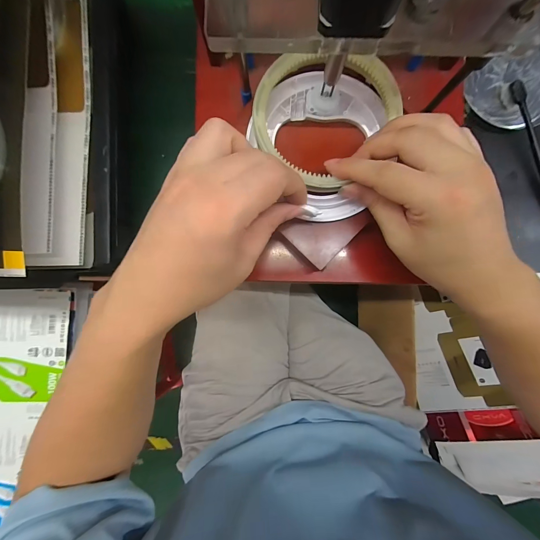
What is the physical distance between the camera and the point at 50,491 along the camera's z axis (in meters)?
0.213

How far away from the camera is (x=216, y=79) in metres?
0.282

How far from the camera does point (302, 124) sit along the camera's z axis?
9.90 inches

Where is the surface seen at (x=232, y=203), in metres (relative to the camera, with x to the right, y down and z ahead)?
(-0.021, -0.037, 0.149)

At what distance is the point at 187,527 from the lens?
0.253 meters

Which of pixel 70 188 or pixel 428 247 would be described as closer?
pixel 428 247

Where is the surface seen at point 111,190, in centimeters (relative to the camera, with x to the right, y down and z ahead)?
(-15.1, -7.6, 25.7)

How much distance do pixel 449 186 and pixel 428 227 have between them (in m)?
0.029

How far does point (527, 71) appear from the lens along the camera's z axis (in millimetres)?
320

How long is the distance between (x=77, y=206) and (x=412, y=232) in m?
0.289

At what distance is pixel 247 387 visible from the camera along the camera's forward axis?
0.436 metres

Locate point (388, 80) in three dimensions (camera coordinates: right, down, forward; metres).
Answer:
(0.098, -0.157, 0.223)

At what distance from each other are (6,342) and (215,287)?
0.439m

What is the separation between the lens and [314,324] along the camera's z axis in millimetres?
480

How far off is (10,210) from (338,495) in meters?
0.413

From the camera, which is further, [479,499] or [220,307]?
[220,307]

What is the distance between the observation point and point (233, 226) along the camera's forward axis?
6.00 inches

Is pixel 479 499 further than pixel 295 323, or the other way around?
pixel 295 323

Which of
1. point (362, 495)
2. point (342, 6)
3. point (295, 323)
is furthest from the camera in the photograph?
point (295, 323)

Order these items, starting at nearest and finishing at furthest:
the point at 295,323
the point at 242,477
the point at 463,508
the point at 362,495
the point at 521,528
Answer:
the point at 521,528
the point at 463,508
the point at 362,495
the point at 242,477
the point at 295,323

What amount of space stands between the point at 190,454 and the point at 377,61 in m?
0.559

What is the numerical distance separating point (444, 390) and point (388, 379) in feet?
1.412

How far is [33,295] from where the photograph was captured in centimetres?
40.8
